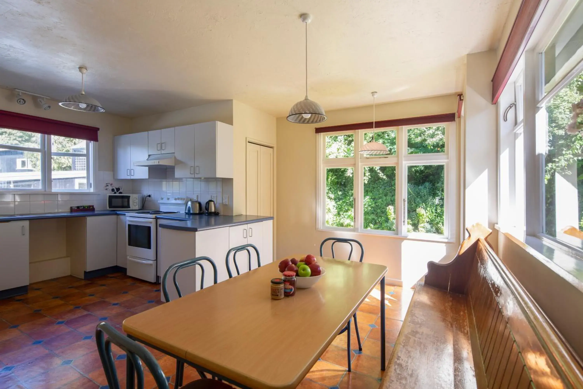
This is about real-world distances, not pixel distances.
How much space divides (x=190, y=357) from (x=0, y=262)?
376 centimetres

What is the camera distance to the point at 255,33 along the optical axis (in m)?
2.33

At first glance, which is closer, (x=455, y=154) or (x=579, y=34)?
(x=579, y=34)

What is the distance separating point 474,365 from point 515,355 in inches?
22.7

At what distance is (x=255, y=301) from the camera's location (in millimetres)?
1424

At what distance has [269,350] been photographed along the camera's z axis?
3.24 feet

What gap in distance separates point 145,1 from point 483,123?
2809 millimetres

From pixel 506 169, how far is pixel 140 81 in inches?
152

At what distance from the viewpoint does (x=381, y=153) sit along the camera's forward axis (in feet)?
12.4

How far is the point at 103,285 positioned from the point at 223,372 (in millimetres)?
3755

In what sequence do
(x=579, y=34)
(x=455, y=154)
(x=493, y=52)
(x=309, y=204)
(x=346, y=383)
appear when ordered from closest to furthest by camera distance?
(x=579, y=34)
(x=346, y=383)
(x=493, y=52)
(x=455, y=154)
(x=309, y=204)

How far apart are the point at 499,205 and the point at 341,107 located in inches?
101

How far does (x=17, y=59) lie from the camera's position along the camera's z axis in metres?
2.80

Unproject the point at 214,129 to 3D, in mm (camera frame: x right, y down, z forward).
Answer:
(-1012, -852, 3746)

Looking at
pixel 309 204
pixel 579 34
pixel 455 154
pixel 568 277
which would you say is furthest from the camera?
pixel 309 204

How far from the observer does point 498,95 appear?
2260mm

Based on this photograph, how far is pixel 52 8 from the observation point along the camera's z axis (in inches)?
79.3

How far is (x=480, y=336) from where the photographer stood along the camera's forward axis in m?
1.45

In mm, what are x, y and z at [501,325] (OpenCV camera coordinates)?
(827, 515, 1128)

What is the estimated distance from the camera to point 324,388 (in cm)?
186

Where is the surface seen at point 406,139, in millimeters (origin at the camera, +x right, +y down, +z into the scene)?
(1592, -756, 3977)

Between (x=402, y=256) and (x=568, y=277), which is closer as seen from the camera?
(x=568, y=277)

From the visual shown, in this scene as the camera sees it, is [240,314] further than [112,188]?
No
